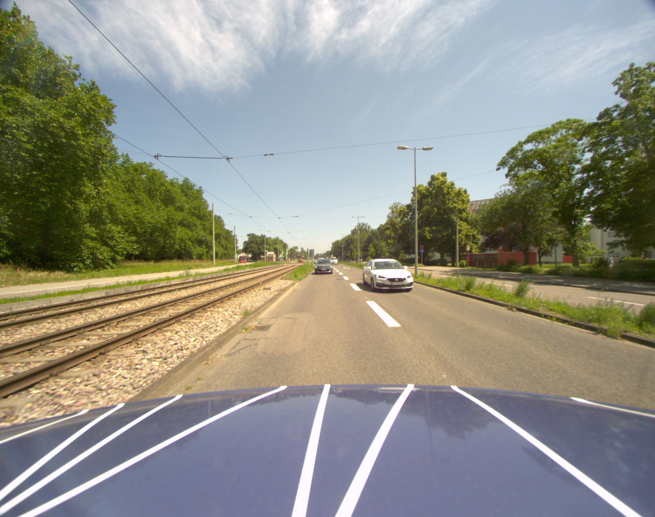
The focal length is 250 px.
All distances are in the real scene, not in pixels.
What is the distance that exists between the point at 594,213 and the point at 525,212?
963 centimetres

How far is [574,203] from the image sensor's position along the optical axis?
62.6ft

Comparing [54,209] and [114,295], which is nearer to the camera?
[114,295]

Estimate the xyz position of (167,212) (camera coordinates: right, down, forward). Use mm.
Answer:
(-29986, -8539, 46366)

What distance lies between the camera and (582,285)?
1303 centimetres

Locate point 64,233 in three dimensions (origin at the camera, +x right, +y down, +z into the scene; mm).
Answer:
(-20098, -1876, 18942)

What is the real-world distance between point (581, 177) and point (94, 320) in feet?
99.0

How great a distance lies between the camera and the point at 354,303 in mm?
8762

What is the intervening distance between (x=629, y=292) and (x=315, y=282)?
1518cm

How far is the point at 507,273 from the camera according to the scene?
21.8 metres

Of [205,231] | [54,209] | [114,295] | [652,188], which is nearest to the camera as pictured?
[114,295]

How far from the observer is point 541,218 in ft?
76.1

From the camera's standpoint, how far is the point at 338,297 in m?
10.2

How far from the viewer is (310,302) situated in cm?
938

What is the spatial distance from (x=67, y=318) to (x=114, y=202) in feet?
74.9

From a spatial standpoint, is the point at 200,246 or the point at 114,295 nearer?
the point at 114,295

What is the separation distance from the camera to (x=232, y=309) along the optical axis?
7.75m

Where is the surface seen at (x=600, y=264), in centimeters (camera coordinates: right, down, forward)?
(2085, 47, 1874)

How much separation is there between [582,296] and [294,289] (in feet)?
40.9

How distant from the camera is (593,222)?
16445mm

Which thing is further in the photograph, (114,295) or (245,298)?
(114,295)

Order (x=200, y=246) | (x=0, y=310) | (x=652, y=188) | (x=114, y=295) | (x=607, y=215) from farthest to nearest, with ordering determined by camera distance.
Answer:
(x=200, y=246)
(x=607, y=215)
(x=652, y=188)
(x=114, y=295)
(x=0, y=310)

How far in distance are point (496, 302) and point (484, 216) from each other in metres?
22.8
